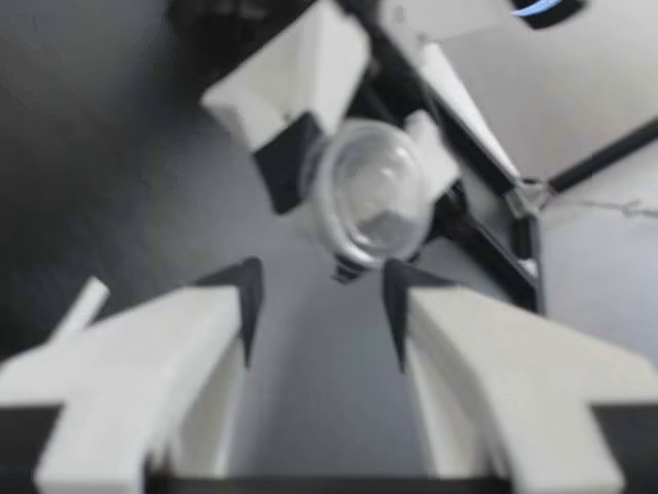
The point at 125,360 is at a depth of 69 mm.
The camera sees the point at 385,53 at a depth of 227 mm.
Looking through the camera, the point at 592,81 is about 667 mm away.
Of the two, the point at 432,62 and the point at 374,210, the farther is the point at 432,62.
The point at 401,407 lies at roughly 455 mm from the camera.
